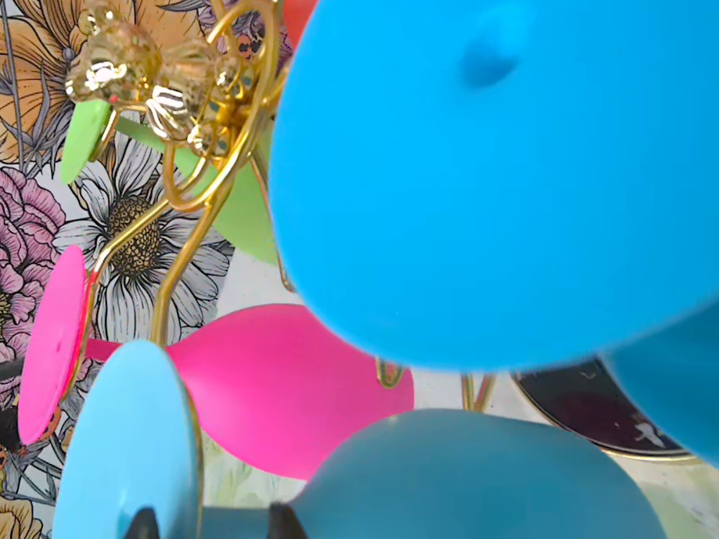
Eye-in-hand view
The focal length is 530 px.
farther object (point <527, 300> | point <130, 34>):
point <130, 34>
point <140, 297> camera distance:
0.687 m
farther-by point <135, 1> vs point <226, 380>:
0.373 m
